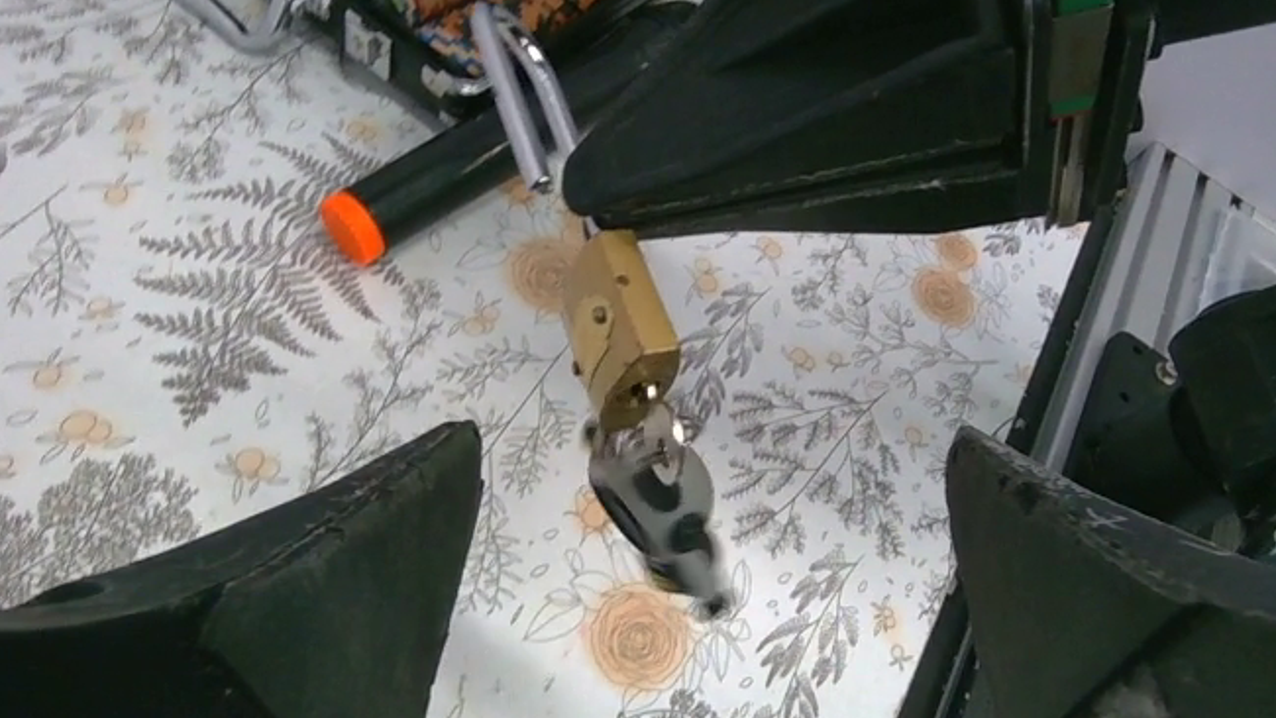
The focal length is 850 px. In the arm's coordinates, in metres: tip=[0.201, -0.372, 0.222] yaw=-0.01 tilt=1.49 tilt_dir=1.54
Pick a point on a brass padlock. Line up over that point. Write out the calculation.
Brass padlock: pixel (619, 320)
Where the gripper would land: (692, 465)
Error right in the picture ~ -0.019 m
Error up in the picture ~ 0.016 m
Picture right, in the arm's axes = (cos(yaw), sin(yaw)) = (cos(-0.01), sin(-0.01)) = (1.000, -0.010)
Picture up, in the arm's axes = (-sin(yaw), cos(yaw)) = (0.010, 1.000)
Move = error right * picture right + error up * picture up = -0.019 * (1.000, -0.010) + 0.016 * (0.010, 1.000) = (-0.019, 0.016) m
Target = tip + move = (0.201, -0.372) + (-0.019, 0.016) = (0.182, -0.356) m
Distance to move = sqrt((-0.019)**2 + 0.016**2) = 0.025 m
Lined up already (within 0.02 m)? 0.025 >= 0.02, so no
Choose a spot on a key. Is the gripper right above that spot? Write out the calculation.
Key: pixel (664, 497)
Where the gripper would land: (692, 465)
Error right in the picture ~ -0.005 m
Error up in the picture ~ -0.007 m
Picture right, in the arm's axes = (cos(yaw), sin(yaw)) = (cos(-0.01), sin(-0.01)) = (1.000, -0.010)
Picture up, in the arm's axes = (-sin(yaw), cos(yaw)) = (0.010, 1.000)
Move = error right * picture right + error up * picture up = -0.005 * (1.000, -0.010) + (-0.007) * (0.010, 1.000) = (-0.005, -0.007) m
Target = tip + move = (0.201, -0.372) + (-0.005, -0.007) = (0.196, -0.379) m
Distance to move = sqrt((-0.005)**2 + (-0.007)**2) = 0.009 m
Lined up (within 0.02 m)? 0.009 < 0.02, so yes
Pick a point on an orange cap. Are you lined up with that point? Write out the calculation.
Orange cap: pixel (352, 228)
Where the gripper would land: (692, 465)
Error right in the picture ~ -0.107 m
Error up in the picture ~ 0.170 m
Picture right, in the arm's axes = (cos(yaw), sin(yaw)) = (cos(-0.01), sin(-0.01)) = (1.000, -0.010)
Picture up, in the arm's axes = (-sin(yaw), cos(yaw)) = (0.010, 1.000)
Move = error right * picture right + error up * picture up = -0.107 * (1.000, -0.010) + 0.170 * (0.010, 1.000) = (-0.105, 0.171) m
Target = tip + move = (0.201, -0.372) + (-0.105, 0.171) = (0.096, -0.201) m
Distance to move = sqrt((-0.105)**2 + 0.171**2) = 0.201 m
Lined up (within 0.02 m)? 0.201 >= 0.02, so no
